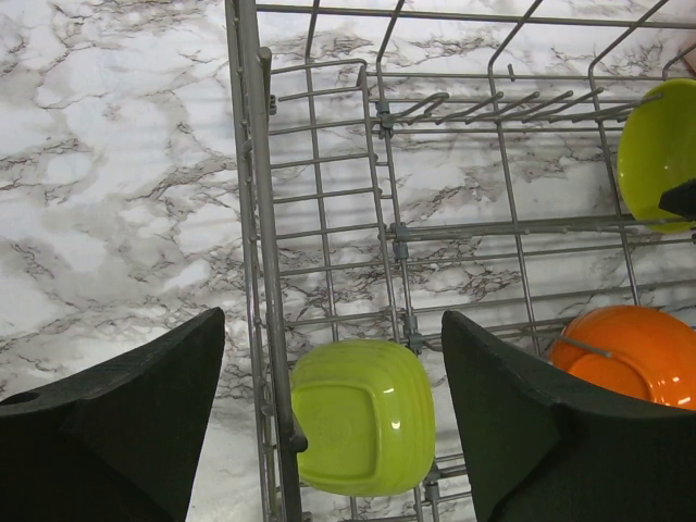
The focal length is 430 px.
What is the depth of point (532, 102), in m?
0.45
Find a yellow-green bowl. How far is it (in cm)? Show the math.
Pixel: (658, 138)
Endpoints: (656, 86), (656, 219)
Apparent size = 219 - 86 = 133 px
Real size ≈ 10.6 cm
Depth = focal length × real size / apparent size = 430 × 10.6 / 133 = 34.3 cm
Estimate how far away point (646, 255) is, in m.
0.44
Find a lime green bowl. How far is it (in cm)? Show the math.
Pixel: (361, 392)
Endpoints: (363, 340), (363, 495)
Apparent size = 495 - 340 = 155 px
Real size ≈ 9.2 cm
Depth = focal length × real size / apparent size = 430 × 9.2 / 155 = 25.5 cm
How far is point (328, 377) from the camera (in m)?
0.26
